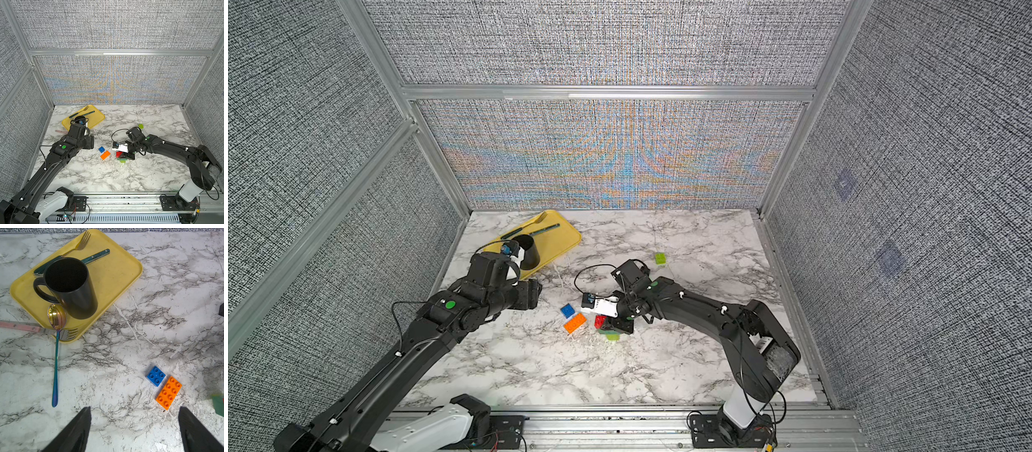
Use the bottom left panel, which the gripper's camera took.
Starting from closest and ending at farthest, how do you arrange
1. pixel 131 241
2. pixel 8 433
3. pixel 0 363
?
pixel 8 433, pixel 0 363, pixel 131 241

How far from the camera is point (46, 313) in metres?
0.340

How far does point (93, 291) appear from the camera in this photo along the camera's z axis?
290mm

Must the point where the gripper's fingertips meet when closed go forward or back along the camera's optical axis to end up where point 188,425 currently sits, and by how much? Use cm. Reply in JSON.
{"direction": "back", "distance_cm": 2.4}

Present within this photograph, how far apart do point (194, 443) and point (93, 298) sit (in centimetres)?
28.2

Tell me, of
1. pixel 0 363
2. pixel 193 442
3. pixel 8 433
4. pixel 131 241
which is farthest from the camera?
pixel 131 241

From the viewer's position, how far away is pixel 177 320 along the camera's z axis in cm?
30.9

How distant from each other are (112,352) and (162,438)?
0.653 feet

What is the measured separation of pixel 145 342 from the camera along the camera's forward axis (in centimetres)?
30.0

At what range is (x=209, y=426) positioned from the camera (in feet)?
0.778

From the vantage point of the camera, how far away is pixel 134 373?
0.283 m

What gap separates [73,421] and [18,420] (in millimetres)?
272

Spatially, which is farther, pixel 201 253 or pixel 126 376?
pixel 201 253

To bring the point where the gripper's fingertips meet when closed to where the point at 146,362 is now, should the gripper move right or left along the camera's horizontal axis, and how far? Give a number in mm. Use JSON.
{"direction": "right", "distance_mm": 67}

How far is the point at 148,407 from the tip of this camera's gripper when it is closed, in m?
0.199

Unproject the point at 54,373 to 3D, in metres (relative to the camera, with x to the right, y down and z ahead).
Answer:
(-0.119, 0.068, 0.292)

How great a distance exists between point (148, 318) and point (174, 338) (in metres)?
0.082

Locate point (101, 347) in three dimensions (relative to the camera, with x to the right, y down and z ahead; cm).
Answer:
(-2.0, 1.8, 30.5)

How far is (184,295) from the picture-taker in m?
0.328

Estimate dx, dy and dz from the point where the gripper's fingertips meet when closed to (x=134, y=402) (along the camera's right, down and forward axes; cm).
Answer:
(3.5, 7.5, 17.3)

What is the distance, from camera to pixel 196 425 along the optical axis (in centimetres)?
6.5

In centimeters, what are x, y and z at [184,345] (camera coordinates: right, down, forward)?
(18.3, 1.4, 29.0)

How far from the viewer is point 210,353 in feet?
0.914

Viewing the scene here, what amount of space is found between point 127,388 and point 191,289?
0.312 meters

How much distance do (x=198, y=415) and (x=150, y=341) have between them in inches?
7.37

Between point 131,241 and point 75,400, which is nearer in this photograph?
point 75,400

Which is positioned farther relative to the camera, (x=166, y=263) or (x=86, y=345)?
(x=166, y=263)
